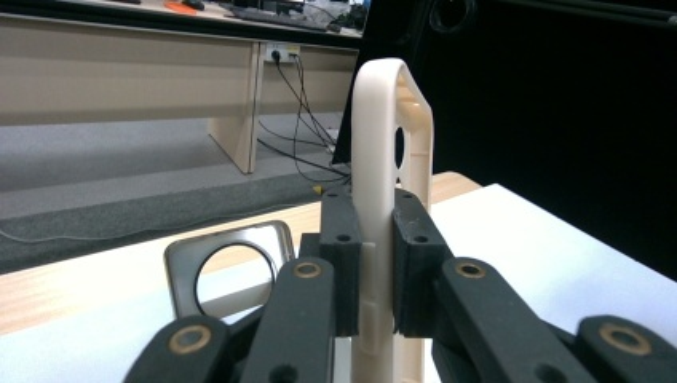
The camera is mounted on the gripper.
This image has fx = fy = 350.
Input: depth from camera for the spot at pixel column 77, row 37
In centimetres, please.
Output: 117.8 centimetres
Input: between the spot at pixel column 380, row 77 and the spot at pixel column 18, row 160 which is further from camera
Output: the spot at pixel column 18, row 160
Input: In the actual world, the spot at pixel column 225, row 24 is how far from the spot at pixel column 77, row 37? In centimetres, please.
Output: 49.7 centimetres
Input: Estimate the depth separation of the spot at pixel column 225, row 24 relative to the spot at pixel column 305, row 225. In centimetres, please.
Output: 77.0 centimetres
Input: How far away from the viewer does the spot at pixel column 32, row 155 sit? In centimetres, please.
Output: 164.5 centimetres
